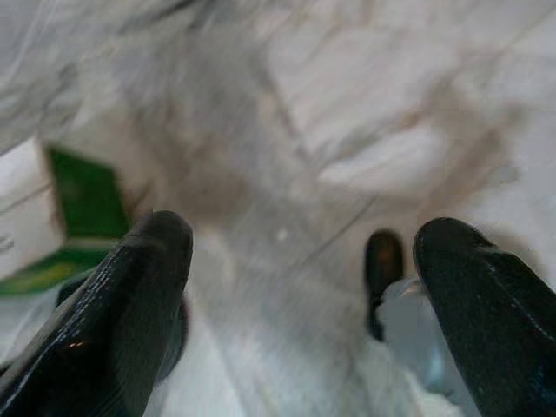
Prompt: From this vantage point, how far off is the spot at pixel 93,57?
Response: 81.4 centimetres

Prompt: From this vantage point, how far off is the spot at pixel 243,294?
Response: 69.0 centimetres

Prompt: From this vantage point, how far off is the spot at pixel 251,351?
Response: 68.1 centimetres

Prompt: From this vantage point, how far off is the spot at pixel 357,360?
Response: 64.2 centimetres

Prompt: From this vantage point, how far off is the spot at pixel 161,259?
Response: 7.6 centimetres

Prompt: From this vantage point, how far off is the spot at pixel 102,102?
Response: 81.2 centimetres

